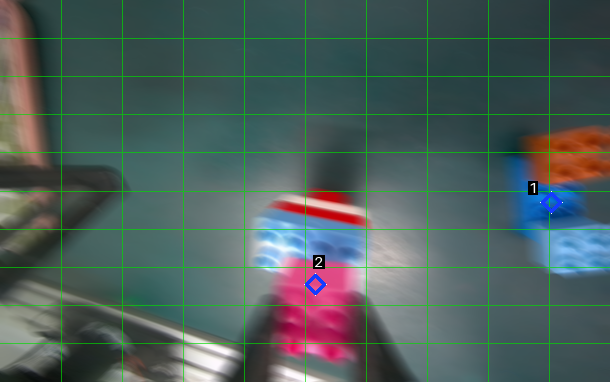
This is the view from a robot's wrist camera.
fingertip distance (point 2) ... 1.9 cm.
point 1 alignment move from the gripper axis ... Right by 18.8 cm, then up by 0.5 cm.
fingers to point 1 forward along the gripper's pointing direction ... 8.2 cm.
